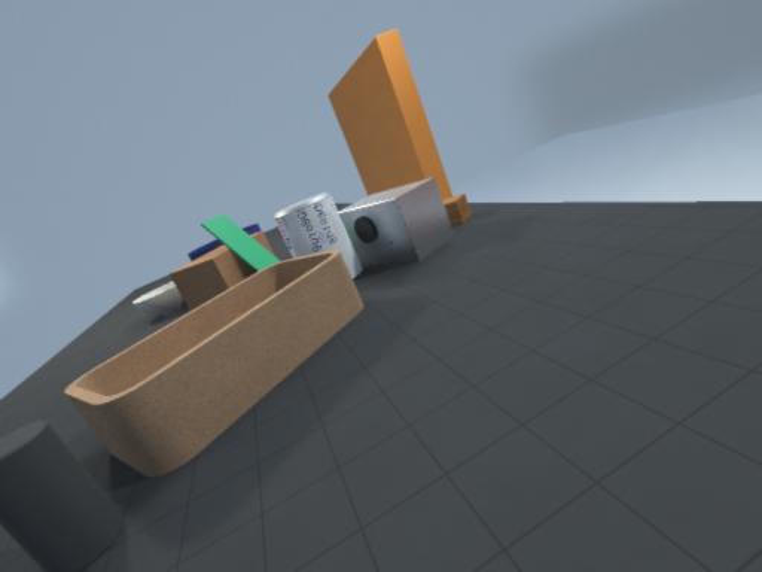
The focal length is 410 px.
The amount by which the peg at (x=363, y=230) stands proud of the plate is 0.3 inches.
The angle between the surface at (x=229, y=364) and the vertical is 0°.
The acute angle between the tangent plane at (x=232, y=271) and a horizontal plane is 90°.
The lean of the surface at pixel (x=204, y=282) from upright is 0°.
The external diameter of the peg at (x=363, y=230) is 1.4 inches.
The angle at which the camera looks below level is 18°.
